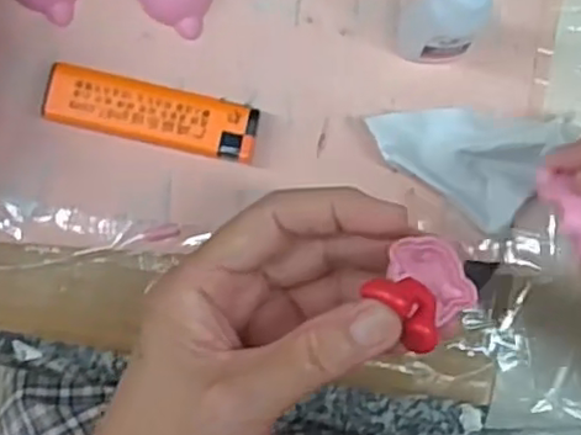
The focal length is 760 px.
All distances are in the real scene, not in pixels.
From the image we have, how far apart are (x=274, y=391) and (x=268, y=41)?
15.2 cm

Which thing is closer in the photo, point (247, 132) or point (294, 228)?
point (294, 228)

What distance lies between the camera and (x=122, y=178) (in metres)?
0.317

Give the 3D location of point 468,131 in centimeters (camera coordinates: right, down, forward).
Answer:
(7.4, -3.6, 30.9)

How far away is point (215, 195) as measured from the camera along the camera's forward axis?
317 mm

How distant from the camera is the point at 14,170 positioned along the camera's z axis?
315 mm

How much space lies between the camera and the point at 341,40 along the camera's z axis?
319mm

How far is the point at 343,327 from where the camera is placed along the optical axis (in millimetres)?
238

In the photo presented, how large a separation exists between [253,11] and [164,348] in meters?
0.148

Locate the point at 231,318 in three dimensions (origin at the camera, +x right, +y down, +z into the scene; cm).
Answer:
(-1.9, 3.3, 25.5)

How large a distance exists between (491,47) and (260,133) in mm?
107

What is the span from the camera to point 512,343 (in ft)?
1.047

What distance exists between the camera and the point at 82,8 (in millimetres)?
318

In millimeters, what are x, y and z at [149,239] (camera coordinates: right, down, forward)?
(-55, 9, 312)

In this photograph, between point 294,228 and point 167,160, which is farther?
point 167,160

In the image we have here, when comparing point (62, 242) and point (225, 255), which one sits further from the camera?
point (62, 242)

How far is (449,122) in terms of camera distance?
31.0 cm

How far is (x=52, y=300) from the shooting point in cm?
31.5

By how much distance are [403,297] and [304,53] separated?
0.412ft

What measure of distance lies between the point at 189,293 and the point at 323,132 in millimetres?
103

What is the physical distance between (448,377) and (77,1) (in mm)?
216
